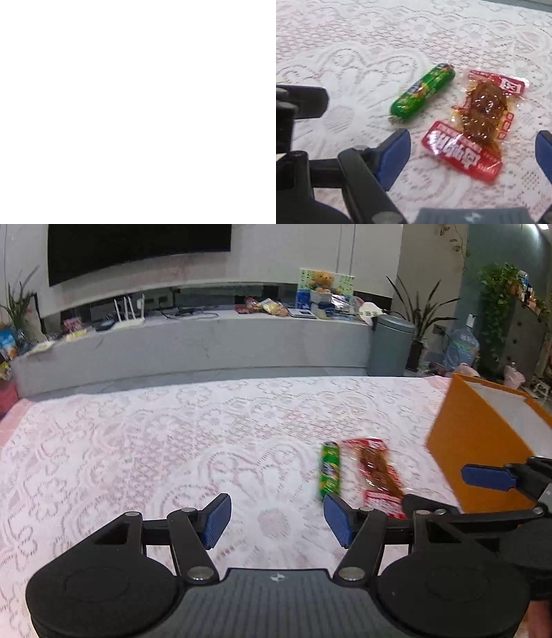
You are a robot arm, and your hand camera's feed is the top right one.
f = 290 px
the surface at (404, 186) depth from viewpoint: 9 inches
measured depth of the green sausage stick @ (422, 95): 10 inches
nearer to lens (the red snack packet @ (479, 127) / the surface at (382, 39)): the red snack packet @ (479, 127)
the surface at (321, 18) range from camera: 16 inches
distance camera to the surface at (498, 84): 11 inches
